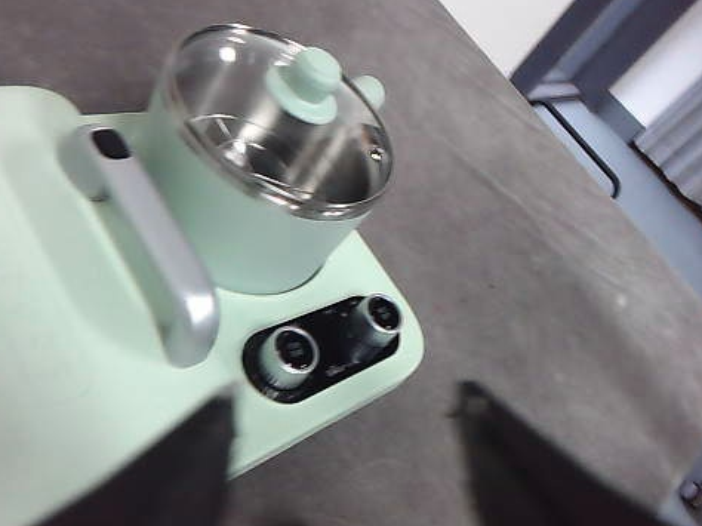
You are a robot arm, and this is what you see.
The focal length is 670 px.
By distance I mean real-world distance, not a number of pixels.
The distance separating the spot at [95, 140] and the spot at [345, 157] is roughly 154 millimetres.
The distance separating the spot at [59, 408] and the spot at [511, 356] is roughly 433 millimetres.
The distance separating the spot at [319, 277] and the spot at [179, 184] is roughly 132 millimetres.
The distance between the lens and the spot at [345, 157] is 434 millimetres.
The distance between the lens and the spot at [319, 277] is 476 millimetres.
